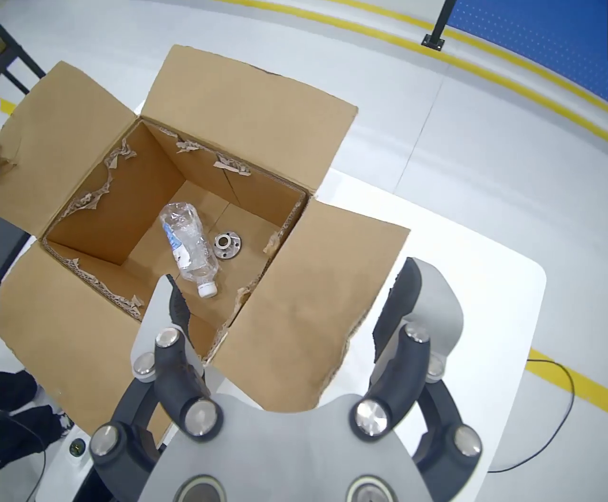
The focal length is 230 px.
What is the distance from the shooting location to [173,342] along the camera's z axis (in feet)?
0.261

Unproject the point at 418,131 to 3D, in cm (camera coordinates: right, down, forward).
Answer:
(66.6, -67.8, 125.9)

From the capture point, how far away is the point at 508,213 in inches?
43.18

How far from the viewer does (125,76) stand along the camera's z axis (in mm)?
1424

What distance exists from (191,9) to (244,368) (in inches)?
102.44

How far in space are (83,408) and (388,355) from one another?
1.069 feet

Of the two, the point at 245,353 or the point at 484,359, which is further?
the point at 484,359

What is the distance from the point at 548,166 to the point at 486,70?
0.736m

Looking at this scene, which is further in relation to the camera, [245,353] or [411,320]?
[245,353]

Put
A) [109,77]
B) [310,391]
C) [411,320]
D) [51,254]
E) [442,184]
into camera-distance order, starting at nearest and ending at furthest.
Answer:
[411,320], [310,391], [51,254], [442,184], [109,77]

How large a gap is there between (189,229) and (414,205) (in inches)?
17.01

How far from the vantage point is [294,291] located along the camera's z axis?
249 mm

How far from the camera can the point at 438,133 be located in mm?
1251

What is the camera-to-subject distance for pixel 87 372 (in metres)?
0.238

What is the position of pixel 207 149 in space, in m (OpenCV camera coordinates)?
(-0.131, -0.144, 0.319)

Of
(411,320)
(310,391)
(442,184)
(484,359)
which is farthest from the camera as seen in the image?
(442,184)

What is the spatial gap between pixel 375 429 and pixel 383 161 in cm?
133.5

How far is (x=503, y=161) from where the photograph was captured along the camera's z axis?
118.5 centimetres

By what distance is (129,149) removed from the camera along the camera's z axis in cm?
35.3

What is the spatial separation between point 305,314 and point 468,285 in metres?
0.343

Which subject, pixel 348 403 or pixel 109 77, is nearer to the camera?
pixel 348 403

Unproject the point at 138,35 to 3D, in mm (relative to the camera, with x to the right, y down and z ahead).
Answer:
(-1218, -1642, 1559)

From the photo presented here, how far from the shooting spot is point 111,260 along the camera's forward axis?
1.340 ft
